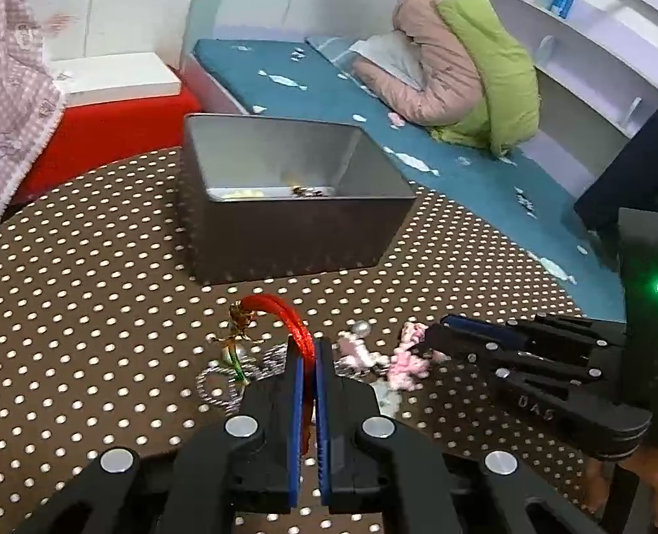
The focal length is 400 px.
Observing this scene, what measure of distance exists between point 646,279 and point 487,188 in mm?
1140

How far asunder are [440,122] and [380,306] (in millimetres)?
1170

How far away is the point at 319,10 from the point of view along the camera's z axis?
146.0 centimetres

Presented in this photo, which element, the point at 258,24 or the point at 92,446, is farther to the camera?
the point at 258,24

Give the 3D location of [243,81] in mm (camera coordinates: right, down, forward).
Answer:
(-259, -571, 1115)

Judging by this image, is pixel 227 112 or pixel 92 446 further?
pixel 227 112

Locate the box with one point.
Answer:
(302, 191)

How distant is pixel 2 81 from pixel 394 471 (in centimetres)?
112.4

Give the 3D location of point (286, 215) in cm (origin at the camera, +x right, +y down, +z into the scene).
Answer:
(-2.3, -2.9, 21.9)

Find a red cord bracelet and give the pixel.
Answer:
(289, 314)

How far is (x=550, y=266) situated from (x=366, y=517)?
100.8cm

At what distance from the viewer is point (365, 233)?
264 mm

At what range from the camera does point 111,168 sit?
277mm

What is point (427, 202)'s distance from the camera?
39.6cm

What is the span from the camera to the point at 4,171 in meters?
0.749

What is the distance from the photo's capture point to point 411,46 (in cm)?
127.6

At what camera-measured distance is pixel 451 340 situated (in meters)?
0.228

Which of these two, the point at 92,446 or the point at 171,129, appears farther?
the point at 171,129

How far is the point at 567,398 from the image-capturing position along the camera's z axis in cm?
14.9
